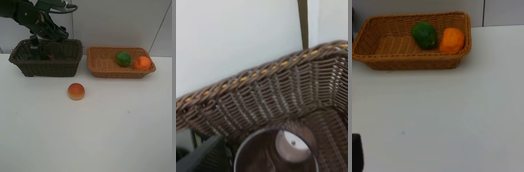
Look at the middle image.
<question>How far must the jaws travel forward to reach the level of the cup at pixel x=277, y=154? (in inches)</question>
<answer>Roughly 4.5 in.</answer>
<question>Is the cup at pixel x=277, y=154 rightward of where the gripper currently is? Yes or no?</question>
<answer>No</answer>
